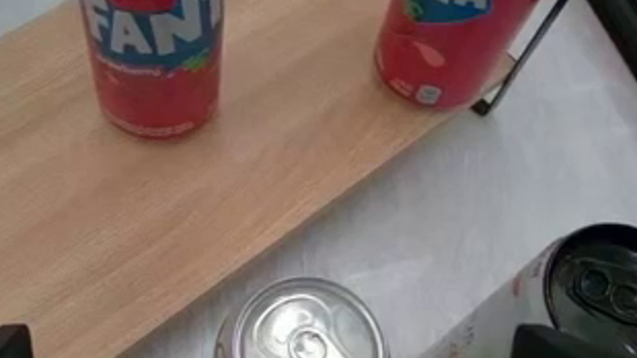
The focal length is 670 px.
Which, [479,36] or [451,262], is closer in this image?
[479,36]

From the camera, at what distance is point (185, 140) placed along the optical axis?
0.350m

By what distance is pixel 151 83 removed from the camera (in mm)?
307

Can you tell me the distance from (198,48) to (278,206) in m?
0.088

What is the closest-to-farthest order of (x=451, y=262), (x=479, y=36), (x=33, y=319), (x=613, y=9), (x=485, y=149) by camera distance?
1. (x=33, y=319)
2. (x=479, y=36)
3. (x=451, y=262)
4. (x=485, y=149)
5. (x=613, y=9)

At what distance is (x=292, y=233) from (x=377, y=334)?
107mm

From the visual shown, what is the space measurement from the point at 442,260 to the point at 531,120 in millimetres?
121

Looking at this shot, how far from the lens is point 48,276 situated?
0.299 metres

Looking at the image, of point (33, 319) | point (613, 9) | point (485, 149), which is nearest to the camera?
point (33, 319)

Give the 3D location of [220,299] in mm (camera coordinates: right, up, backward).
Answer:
(-53, -65, -357)

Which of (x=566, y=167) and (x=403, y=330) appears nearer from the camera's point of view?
(x=403, y=330)

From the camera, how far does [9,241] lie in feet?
1.001

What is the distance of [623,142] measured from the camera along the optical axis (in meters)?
0.460

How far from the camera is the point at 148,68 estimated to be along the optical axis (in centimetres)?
29.9

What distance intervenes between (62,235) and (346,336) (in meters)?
0.157

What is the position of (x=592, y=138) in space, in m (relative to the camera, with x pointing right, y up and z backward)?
(0.171, 0.024, -0.458)

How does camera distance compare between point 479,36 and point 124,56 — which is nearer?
point 124,56

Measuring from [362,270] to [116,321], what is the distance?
0.148 metres

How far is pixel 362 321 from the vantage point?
23.9cm

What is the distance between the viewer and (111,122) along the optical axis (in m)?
0.345

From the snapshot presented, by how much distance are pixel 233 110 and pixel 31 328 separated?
0.155 meters

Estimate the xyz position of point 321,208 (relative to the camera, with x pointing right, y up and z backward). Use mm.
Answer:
(1, -15, -342)

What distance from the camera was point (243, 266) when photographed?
31.9cm
